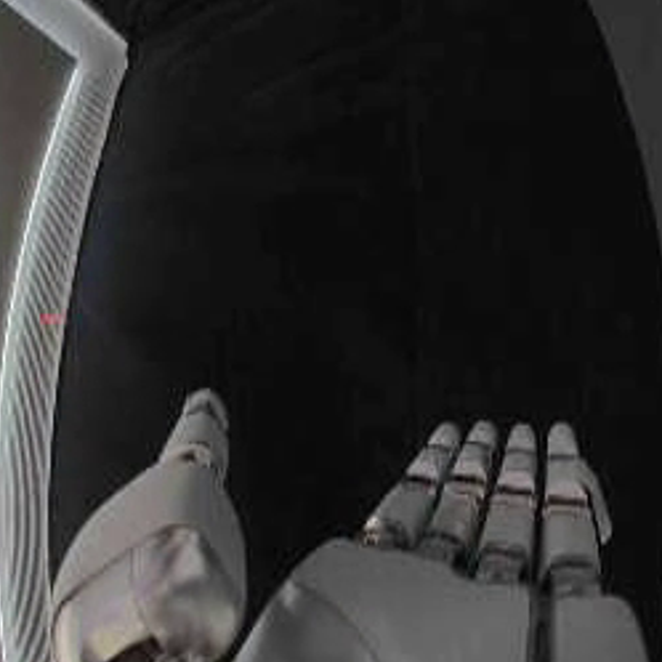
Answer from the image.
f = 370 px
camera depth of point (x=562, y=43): 50.6 cm
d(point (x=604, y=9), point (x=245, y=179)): 74.7 cm
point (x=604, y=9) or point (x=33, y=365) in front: Point (x=604, y=9)
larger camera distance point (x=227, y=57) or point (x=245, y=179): Point (x=227, y=57)
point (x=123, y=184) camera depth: 119.7 cm
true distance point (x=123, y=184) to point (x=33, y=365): 68.8 cm
